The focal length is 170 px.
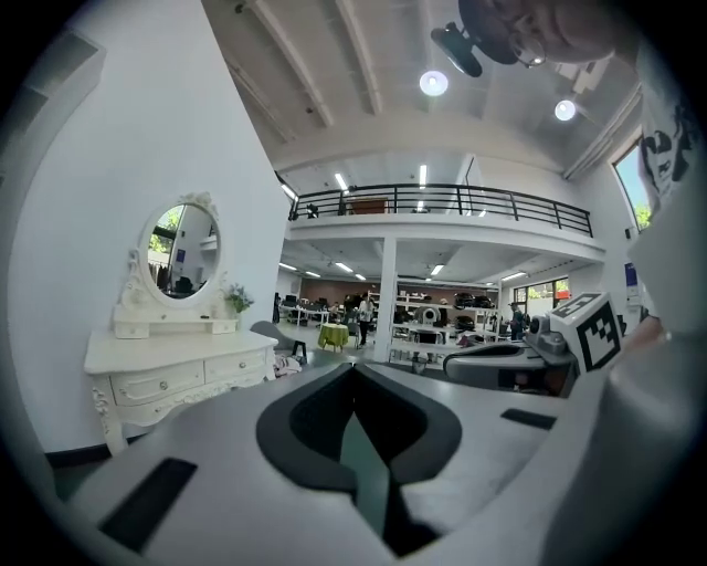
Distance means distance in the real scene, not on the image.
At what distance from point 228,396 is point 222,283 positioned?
45.26 inches

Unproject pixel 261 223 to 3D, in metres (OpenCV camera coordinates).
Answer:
(-0.708, -0.472, 1.163)

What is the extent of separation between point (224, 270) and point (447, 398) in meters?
1.22

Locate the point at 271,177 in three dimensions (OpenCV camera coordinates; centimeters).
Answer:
(-65.0, -86.1, 112.8)

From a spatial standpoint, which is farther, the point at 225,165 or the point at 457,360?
the point at 225,165

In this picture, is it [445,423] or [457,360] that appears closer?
[445,423]

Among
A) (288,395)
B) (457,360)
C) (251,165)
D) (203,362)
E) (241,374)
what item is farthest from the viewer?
(251,165)

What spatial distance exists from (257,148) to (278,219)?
60.6 cm

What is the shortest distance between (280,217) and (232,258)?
24.03 inches

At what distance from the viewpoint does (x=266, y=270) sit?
1332mm

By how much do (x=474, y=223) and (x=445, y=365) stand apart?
2870mm

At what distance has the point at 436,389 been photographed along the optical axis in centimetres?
6.9

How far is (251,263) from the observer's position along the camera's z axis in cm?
113.9

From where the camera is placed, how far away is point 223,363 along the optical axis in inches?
22.91

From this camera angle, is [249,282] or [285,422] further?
[249,282]

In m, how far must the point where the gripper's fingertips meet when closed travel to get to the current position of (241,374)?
0.90

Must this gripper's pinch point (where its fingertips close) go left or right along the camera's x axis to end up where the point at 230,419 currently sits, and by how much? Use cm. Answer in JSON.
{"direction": "left", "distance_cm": 5.6}

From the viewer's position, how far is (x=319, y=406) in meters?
0.07

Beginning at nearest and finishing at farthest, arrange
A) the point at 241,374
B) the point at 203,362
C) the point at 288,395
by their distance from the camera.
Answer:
the point at 288,395 < the point at 203,362 < the point at 241,374

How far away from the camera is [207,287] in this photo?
803 millimetres

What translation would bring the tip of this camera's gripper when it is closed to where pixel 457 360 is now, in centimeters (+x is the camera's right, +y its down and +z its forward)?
(10.6, 2.9, 4.4)

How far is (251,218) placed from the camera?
3.444ft

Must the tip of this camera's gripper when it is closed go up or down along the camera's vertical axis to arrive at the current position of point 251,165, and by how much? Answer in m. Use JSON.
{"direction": "up", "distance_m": 0.877}

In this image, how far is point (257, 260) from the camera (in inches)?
47.45

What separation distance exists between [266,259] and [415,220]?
7.206 feet

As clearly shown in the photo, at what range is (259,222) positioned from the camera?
3.718 feet

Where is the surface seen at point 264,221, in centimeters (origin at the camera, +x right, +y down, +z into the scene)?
(-69.6, -50.0, 119.1)
